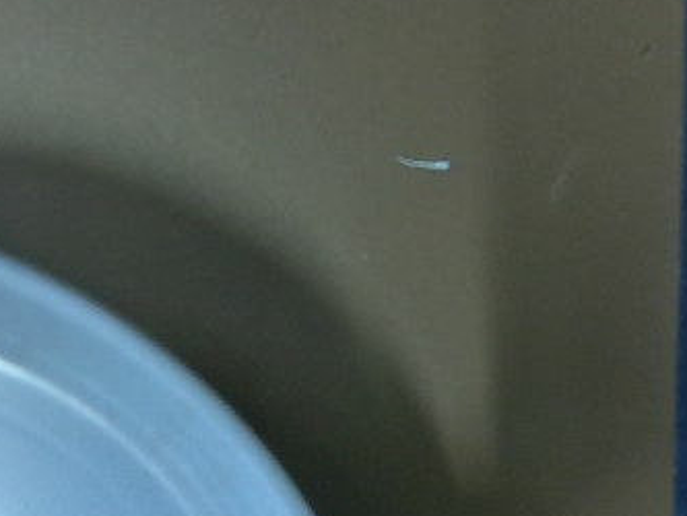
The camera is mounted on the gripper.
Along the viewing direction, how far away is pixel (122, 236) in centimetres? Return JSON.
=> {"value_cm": 16.2}
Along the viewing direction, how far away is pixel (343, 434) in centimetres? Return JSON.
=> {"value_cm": 16.7}
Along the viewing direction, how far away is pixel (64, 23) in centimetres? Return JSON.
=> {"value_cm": 15.4}
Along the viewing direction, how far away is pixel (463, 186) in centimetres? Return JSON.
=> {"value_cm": 15.4}
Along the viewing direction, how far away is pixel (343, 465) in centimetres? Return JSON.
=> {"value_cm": 16.9}
